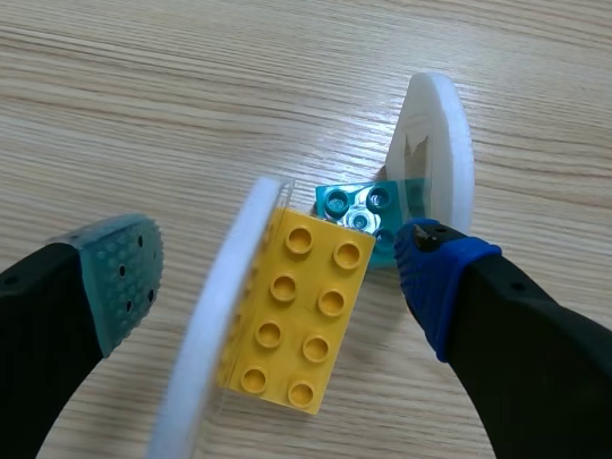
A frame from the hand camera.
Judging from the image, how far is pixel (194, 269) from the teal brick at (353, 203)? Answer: 0.074 m
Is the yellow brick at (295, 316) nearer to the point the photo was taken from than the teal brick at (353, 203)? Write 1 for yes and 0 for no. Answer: 1
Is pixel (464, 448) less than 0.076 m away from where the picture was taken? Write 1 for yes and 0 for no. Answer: 0
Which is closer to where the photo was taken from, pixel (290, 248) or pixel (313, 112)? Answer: Pixel (290, 248)
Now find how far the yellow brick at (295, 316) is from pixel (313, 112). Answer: 0.112 m
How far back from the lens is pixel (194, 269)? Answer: 0.193 m
